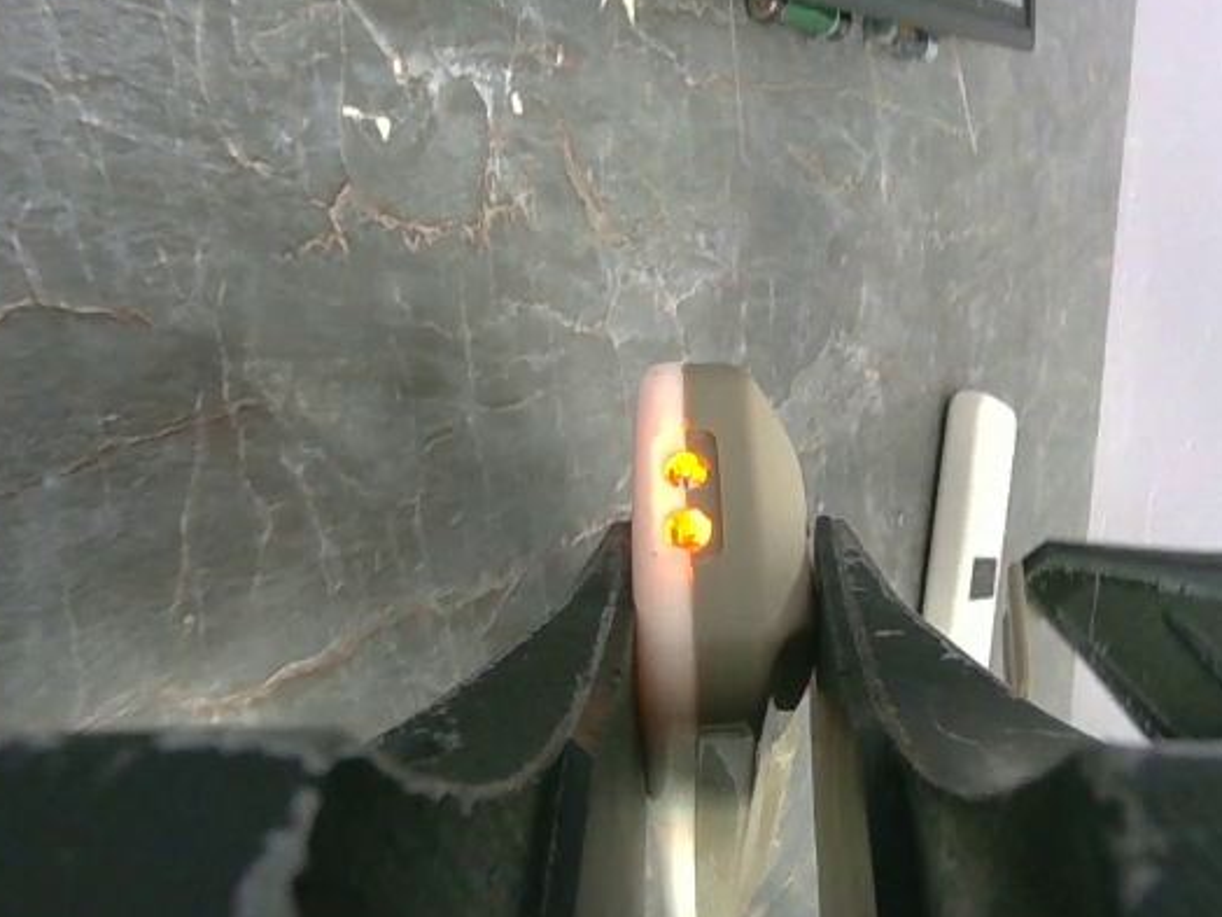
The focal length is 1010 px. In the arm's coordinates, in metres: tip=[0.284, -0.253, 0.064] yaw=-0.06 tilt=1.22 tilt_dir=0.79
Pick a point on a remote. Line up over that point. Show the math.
Remote: at (738, 558)
Spot straight below the gripper: (456, 513)
Gap right in the picture ~ -0.030 m, after correcting for the viewing angle (in raw pixels, the point is right of the landing spot)
Gap up in the picture ~ 0.006 m, after correcting for the viewing angle (in raw pixels, the point is below the landing spot)
Picture right, in the arm's axes = (cos(yaw), sin(yaw)) = (cos(-0.06), sin(-0.06)) = (0.998, -0.060)
Picture up, in the arm's axes = (-sin(yaw), cos(yaw)) = (0.060, 0.998)
Move = gap right * picture right + gap up * picture up = -0.030 * (0.998, -0.060) + 0.006 * (0.060, 0.998) = (-0.030, 0.008) m
Target = tip + move = (0.284, -0.253) + (-0.030, 0.008) = (0.254, -0.245) m
Length of the move = sqrt((-0.030)**2 + 0.008**2) = 0.031 m
Lined up before moving (within 0.02 m)? 0.031 >= 0.02, so no
